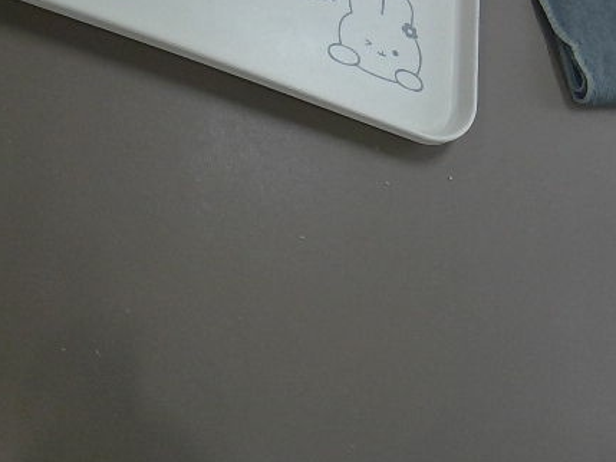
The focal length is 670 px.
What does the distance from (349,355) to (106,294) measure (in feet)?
0.37

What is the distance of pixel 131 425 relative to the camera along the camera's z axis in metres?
0.26

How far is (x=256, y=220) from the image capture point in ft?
1.01

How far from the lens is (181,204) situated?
0.972 ft

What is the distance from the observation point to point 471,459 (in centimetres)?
31.8

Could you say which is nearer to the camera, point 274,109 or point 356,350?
point 356,350

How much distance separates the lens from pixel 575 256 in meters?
0.39

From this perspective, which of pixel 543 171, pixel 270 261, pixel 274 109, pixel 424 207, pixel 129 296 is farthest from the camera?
pixel 543 171

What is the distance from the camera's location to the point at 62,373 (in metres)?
0.26

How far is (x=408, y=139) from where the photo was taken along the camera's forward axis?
0.36 meters

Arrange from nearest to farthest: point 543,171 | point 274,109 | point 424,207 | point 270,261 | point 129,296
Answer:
1. point 129,296
2. point 270,261
3. point 274,109
4. point 424,207
5. point 543,171

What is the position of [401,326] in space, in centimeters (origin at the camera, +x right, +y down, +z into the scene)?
(4.6, 4.7, 32.5)

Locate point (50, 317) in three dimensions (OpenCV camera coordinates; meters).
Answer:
(-0.099, 0.034, 0.259)

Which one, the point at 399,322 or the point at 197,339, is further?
the point at 399,322

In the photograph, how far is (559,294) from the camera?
1.231 feet

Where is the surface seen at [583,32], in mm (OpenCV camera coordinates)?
(184, -133, 445)

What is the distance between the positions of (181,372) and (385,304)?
105 mm

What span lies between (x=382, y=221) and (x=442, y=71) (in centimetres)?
10.8

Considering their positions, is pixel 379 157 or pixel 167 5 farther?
pixel 379 157

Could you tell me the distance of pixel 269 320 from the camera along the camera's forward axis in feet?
0.97

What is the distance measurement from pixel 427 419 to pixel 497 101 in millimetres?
198

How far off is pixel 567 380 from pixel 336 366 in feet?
0.46

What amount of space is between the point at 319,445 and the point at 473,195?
0.539 feet
